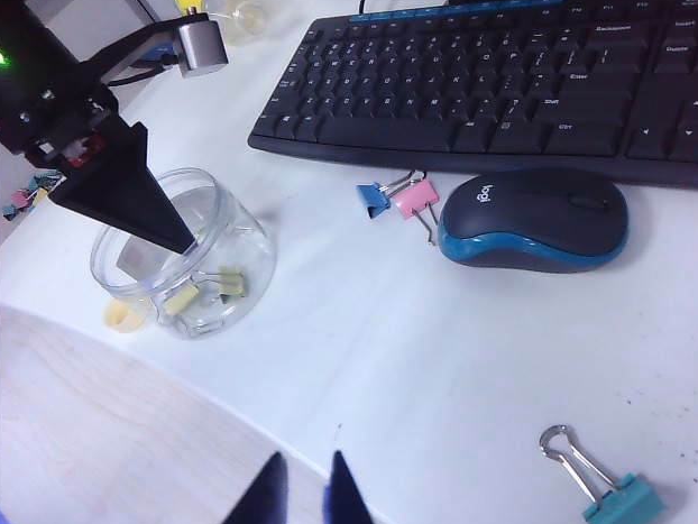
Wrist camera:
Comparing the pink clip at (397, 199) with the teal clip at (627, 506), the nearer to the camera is the teal clip.
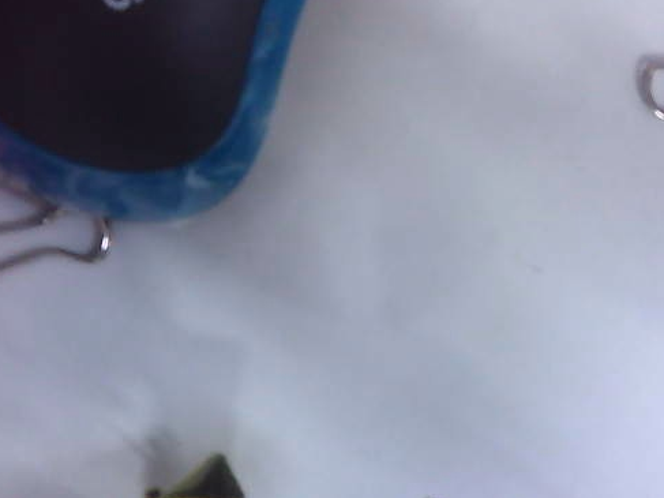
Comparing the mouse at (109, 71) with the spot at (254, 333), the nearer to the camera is the mouse at (109, 71).
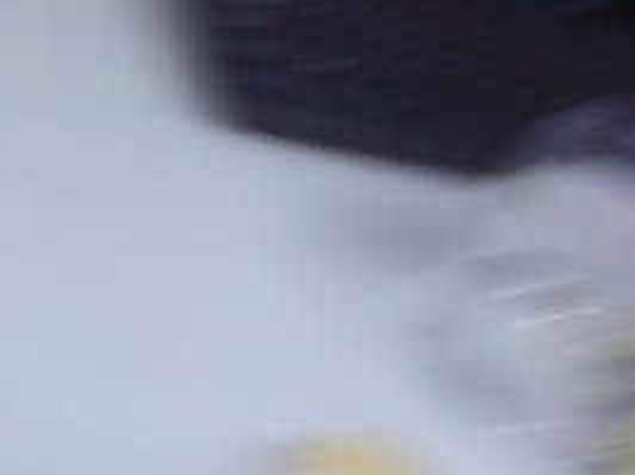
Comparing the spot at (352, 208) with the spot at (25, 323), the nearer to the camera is the spot at (25, 323).
